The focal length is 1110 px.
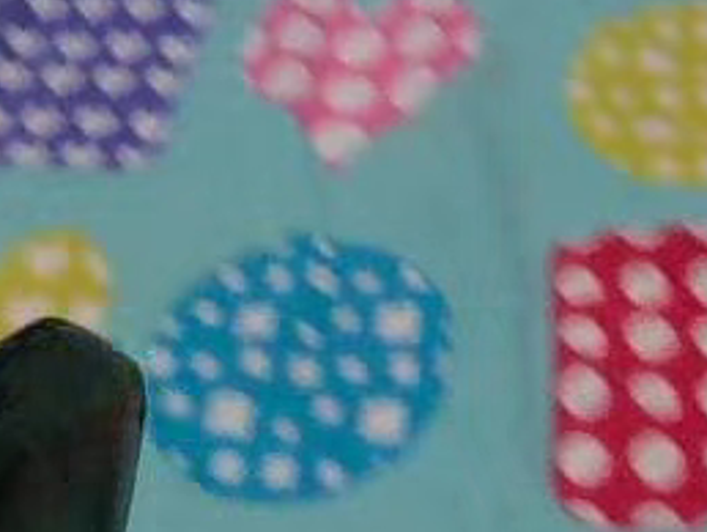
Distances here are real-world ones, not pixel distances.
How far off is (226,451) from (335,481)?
0.046 meters

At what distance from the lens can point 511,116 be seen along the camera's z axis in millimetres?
537

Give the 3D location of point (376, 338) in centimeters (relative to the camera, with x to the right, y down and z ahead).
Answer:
(1.0, 3.0, 46.1)

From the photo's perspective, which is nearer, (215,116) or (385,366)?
(385,366)

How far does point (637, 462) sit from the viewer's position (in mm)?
408

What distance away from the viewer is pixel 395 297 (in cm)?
47.4

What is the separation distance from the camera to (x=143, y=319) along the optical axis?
18.98 inches

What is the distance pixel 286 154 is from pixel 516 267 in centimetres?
12.9

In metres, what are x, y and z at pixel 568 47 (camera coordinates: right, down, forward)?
(0.108, -0.109, 0.565)

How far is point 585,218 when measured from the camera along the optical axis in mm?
490

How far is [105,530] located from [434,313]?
378 mm

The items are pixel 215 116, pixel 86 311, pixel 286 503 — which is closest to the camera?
pixel 286 503

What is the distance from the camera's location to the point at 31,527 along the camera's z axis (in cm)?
7.3

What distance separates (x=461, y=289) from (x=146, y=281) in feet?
0.453

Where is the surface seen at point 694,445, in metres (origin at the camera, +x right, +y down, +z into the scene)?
(0.128, 0.068, 0.410)

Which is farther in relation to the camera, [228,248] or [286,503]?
[228,248]

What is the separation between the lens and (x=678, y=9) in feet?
1.886

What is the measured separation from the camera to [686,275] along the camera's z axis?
462mm

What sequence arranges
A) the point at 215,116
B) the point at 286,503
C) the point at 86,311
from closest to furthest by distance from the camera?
1. the point at 286,503
2. the point at 86,311
3. the point at 215,116

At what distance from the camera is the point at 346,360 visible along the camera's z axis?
1.494ft

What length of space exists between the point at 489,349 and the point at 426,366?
0.026 m

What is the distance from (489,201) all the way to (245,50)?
16.5 centimetres
